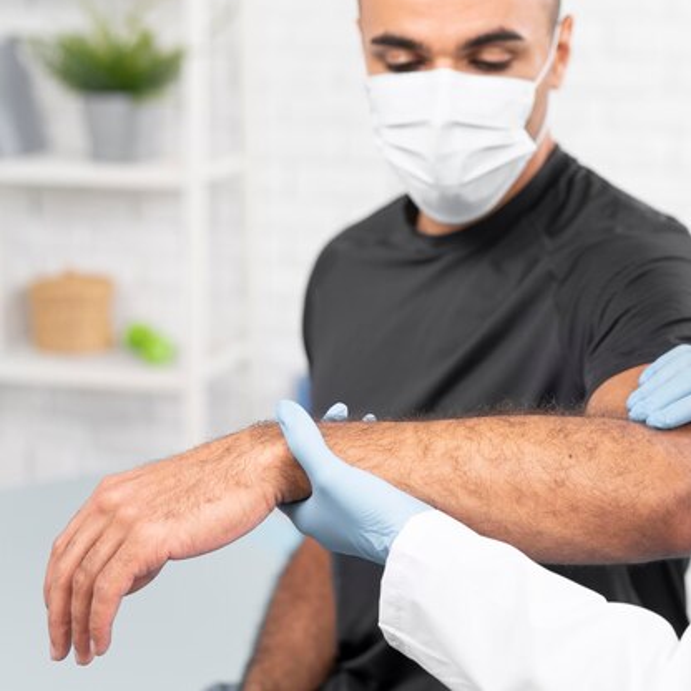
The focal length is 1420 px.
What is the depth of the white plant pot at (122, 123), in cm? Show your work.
Endpoints: (84, 123), (155, 123)
True size ~ 16.7 cm
Apparent size = 155 - 84 = 71 px
Distance from the camera = focal length * true size / apparent size = 1420 * 16.7 / 71 = 334.0 cm
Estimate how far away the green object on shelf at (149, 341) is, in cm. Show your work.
Endpoints: (124, 330), (175, 359)
True size ~ 14.4 cm
Apparent size = sqrt((175 - 124)**2 + (359 - 330)**2) = 59 px
Distance from the camera = focal length * true size / apparent size = 1420 * 14.4 / 59 = 346.6 cm
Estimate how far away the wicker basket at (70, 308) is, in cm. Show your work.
Endpoints: (27, 312), (113, 312)
True size ~ 21.2 cm
Apparent size = 113 - 27 = 86 px
Distance from the camera = focal length * true size / apparent size = 1420 * 21.2 / 86 = 350.0 cm
